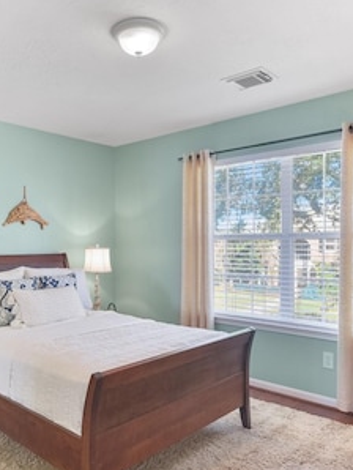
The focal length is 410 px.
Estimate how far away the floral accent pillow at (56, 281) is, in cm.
375.4
